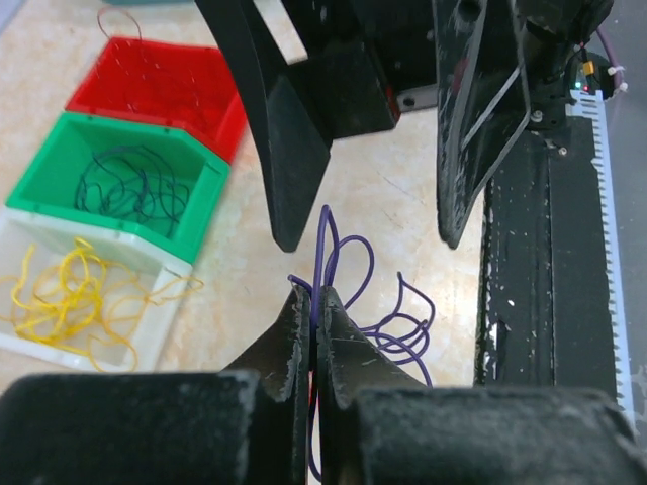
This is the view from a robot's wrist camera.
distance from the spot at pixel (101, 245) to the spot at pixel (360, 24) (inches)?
12.8 inches
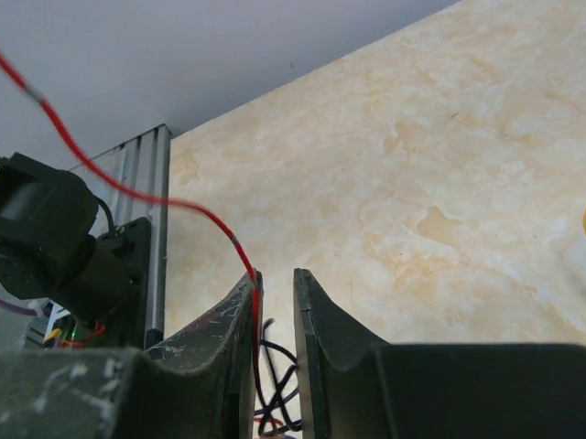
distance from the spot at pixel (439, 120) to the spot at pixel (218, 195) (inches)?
9.5 inches
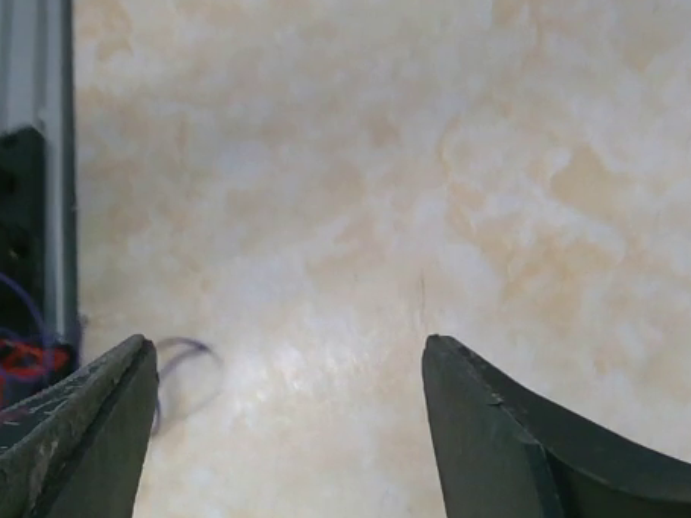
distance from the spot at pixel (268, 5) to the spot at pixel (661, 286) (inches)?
10.6 inches
